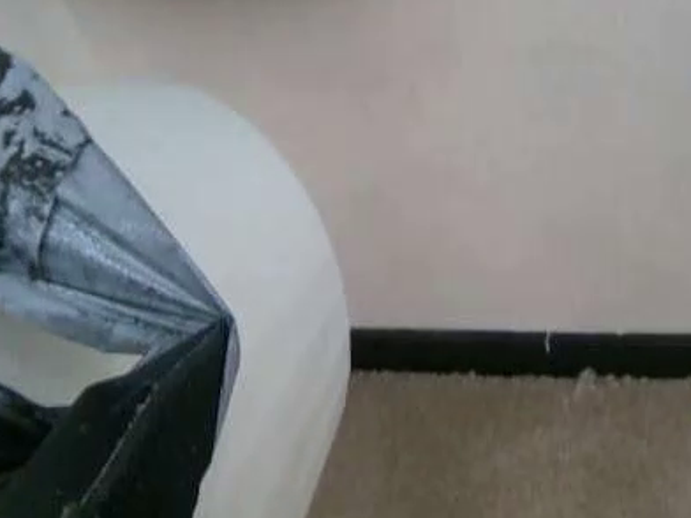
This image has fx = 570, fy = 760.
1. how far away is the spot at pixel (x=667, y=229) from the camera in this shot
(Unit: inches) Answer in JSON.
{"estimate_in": 19.3}
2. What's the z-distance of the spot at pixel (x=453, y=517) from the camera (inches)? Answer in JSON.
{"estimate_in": 22.7}
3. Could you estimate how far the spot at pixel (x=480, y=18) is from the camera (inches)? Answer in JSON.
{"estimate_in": 16.7}
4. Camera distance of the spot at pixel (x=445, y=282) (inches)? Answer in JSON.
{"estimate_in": 23.3}
